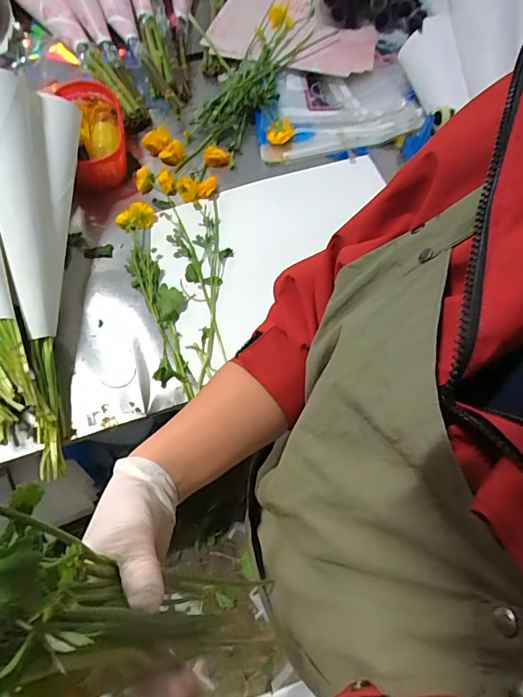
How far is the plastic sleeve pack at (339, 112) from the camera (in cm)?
96.0
